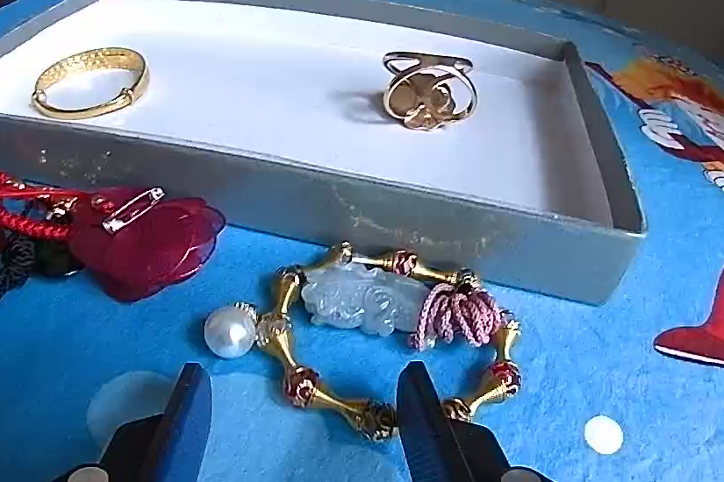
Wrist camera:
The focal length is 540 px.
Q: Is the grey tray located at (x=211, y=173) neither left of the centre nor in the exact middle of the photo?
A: No.
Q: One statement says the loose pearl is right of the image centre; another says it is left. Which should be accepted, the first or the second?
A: The second.
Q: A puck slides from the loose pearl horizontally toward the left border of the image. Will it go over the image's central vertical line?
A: No.
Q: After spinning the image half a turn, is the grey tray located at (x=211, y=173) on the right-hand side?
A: Yes.
